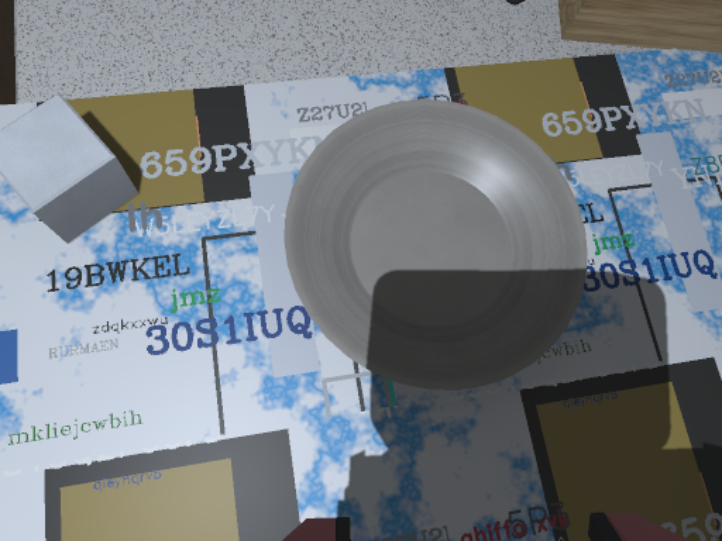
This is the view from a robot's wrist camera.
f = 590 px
(1) What's the distance to the cube at (62, 168) from the camera position?
Options: 40.6 cm | 26.3 cm
Solution: 26.3 cm
(2) Work out how far the plate at (436, 244) is from the camera's viewpoint.
Options: 46.8 cm | 31.3 cm
Solution: 31.3 cm
(3) What depth would a depth sensor at the camera report for the spot at (193, 514)?
Options: 26.8 cm | 16.1 cm | 9.6 cm
Solution: 26.8 cm
(4) Please give distance of the plate at (436, 244) from the spot at (459, 58).
Options: 46.5 cm | 90.7 cm | 12.3 cm | 23.9 cm
Solution: 12.3 cm
(5) Tell me the distance from the camera to the spot at (459, 58).
Options: 76.7 cm | 35.5 cm | 16.4 cm
Solution: 35.5 cm
